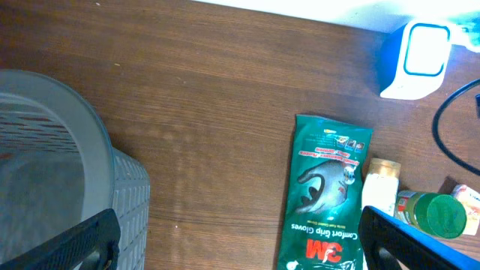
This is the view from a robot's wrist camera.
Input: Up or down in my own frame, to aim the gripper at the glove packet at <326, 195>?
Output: down
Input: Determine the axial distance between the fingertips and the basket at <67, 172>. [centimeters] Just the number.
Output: 25.8
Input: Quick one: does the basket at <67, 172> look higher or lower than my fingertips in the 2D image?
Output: Higher.
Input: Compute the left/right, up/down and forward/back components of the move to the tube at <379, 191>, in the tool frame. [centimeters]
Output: right: 23.7, down: 19.5, forward: 25.8
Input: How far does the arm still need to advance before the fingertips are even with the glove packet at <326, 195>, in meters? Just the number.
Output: 0.260
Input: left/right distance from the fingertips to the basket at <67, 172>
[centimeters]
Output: left: 28.5
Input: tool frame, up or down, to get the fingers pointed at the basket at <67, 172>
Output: down
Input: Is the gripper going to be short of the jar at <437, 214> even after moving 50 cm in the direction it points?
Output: No.
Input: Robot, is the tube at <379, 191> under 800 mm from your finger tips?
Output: Yes.
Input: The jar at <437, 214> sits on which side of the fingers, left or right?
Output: right
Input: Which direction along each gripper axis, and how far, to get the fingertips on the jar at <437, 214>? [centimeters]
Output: right: 30.0, down: 19.7, forward: 20.6
